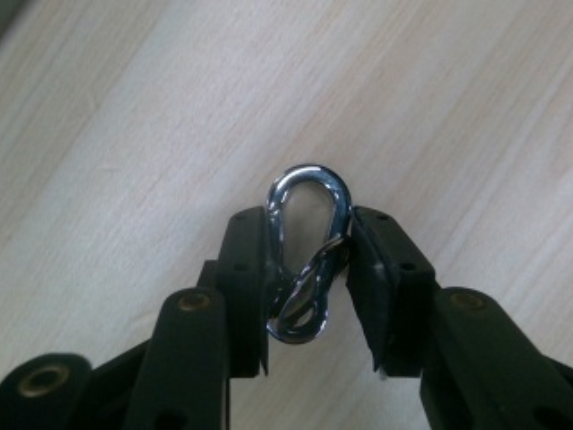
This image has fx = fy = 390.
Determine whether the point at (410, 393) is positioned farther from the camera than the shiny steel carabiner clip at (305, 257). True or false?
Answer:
True.
